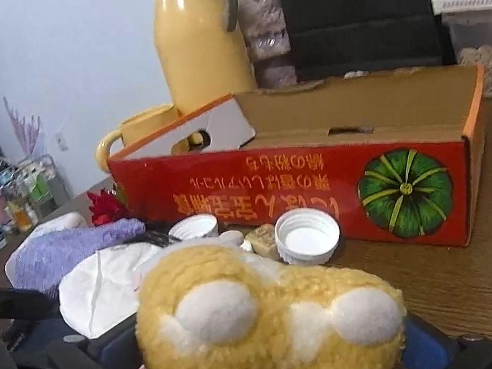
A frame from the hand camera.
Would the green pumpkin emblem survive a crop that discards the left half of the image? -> Yes
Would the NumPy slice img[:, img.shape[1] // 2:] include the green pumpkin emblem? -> Yes
